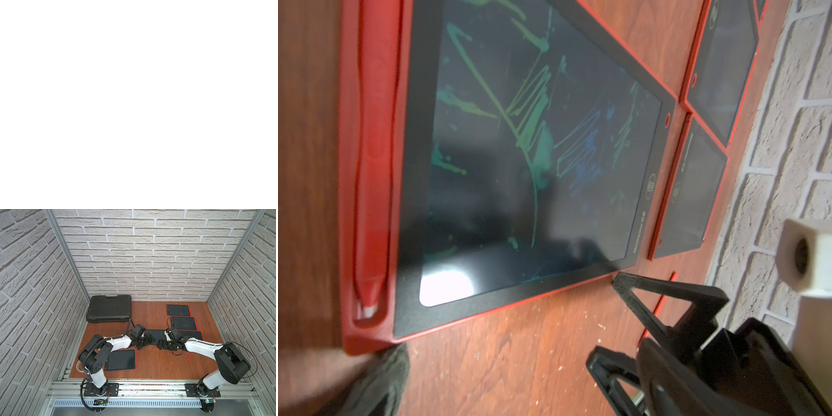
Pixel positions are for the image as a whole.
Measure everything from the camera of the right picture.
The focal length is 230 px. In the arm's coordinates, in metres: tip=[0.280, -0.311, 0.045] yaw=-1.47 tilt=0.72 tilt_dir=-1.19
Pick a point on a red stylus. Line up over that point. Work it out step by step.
Red stylus: pixel (371, 181)
Spot straight below the gripper: (493, 313)
Gap right in the picture: about -0.041 m
Gap up in the picture: about 0.065 m
Picture right, in the arm's axes = (cos(yaw), sin(yaw)) = (cos(-1.47), sin(-1.47)) = (0.101, -0.995)
Picture up, in the arm's axes = (-sin(yaw), cos(yaw)) = (0.995, 0.101)
Move = gap right * picture right + gap up * picture up = -0.041 * (0.101, -0.995) + 0.065 * (0.995, 0.101) = (0.061, 0.047) m
Goal = tip + move = (0.280, -0.311) + (0.061, 0.047) = (0.341, -0.264) m
Length of the move = sqrt(0.061^2 + 0.047^2) = 0.077 m
Lined up before the move (within 0.02 m)? 0.077 >= 0.02, so no
